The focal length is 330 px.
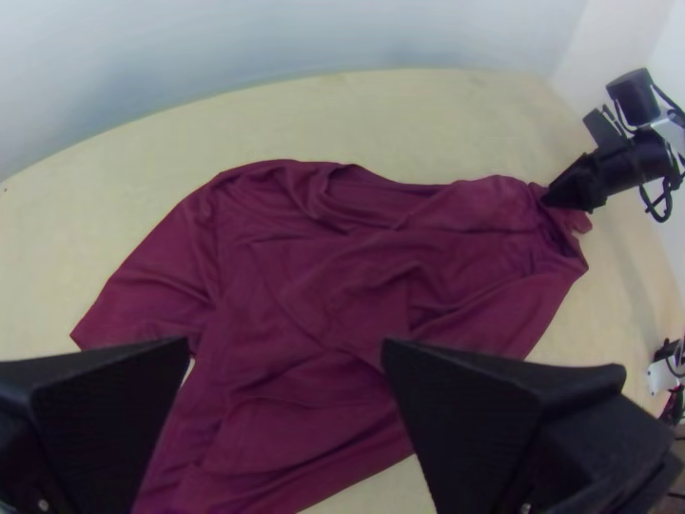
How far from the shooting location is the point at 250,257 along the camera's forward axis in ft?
1.034

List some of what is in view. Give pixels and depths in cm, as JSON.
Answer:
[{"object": "shirt", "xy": [317, 286], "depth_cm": 30.4}]

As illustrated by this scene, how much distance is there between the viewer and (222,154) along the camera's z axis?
1.233 feet

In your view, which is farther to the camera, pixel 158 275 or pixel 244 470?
pixel 158 275

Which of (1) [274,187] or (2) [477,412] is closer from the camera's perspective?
(2) [477,412]

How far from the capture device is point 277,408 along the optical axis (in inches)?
10.15

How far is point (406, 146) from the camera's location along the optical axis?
426 mm

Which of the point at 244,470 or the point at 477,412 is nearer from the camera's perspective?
the point at 477,412

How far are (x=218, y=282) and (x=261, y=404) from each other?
124 mm

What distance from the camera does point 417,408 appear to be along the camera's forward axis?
3.41 inches

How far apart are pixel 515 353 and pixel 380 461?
0.182 metres

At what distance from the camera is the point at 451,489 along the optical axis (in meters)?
0.066

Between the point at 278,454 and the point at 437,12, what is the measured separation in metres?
0.805

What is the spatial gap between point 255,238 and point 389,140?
23.2cm

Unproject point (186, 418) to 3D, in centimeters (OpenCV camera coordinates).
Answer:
(-13.1, 14.3, 23.9)

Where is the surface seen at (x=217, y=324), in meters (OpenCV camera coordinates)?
(-0.114, 0.062, 0.282)

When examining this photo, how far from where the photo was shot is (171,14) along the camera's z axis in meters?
0.362

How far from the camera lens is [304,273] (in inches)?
12.30
